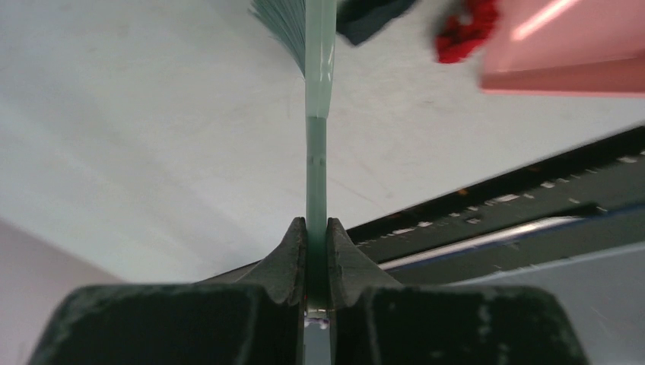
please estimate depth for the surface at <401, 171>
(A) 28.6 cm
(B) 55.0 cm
A
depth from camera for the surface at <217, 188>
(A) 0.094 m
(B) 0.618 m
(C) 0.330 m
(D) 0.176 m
C
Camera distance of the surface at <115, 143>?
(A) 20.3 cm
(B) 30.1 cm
B
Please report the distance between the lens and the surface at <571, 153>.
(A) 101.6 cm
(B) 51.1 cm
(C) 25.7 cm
C
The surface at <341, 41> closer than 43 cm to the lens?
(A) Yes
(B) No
A
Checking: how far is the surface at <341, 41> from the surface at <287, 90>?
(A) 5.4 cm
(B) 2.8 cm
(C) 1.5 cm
A
